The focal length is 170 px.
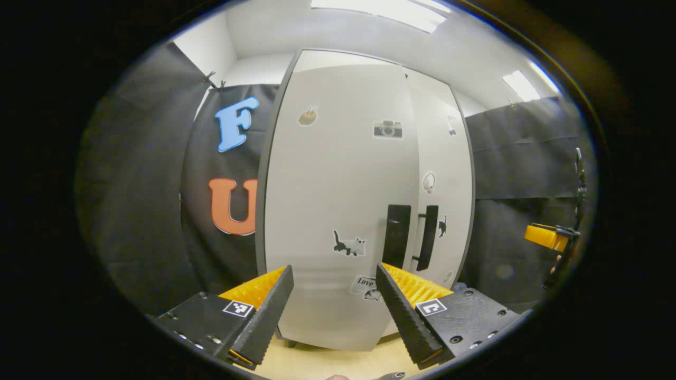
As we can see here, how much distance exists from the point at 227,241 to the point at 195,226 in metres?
0.224

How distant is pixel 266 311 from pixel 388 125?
0.323 meters

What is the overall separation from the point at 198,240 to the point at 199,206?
21.9cm

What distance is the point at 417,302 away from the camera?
72 mm

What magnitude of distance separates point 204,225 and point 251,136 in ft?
1.990

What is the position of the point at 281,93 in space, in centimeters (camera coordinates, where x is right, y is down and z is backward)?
(-12.3, -24.8, -29.4)

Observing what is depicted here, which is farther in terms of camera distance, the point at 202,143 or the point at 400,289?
the point at 202,143

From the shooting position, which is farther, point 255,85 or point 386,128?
point 255,85

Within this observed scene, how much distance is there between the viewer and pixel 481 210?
80.4 centimetres

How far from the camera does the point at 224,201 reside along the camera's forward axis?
739 millimetres

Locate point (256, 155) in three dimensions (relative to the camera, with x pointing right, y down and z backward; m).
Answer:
(-0.428, -0.222, -0.800)

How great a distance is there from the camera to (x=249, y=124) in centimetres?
78.4

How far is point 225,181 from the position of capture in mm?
743

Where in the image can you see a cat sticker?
[348, 246]

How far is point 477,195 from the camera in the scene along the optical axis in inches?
32.91

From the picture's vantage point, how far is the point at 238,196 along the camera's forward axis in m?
0.765

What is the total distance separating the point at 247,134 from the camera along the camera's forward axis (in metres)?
0.783

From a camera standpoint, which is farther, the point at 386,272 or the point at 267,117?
the point at 267,117

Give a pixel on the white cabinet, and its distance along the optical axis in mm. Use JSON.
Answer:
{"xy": [296, 68], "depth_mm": 305}
